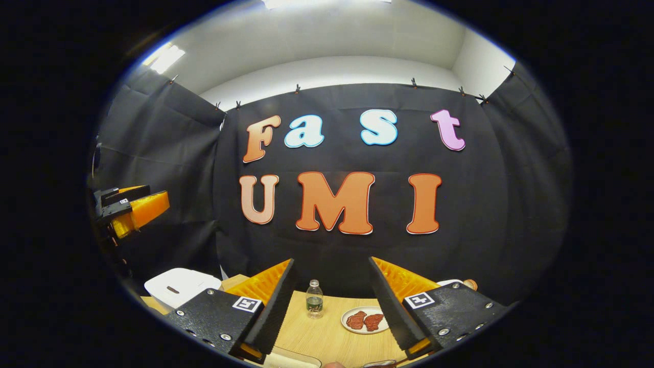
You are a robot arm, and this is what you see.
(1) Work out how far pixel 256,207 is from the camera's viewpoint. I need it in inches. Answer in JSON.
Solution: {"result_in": 33.0}
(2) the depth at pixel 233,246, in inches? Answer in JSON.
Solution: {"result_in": 33.8}
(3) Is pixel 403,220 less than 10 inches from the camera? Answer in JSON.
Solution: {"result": false}
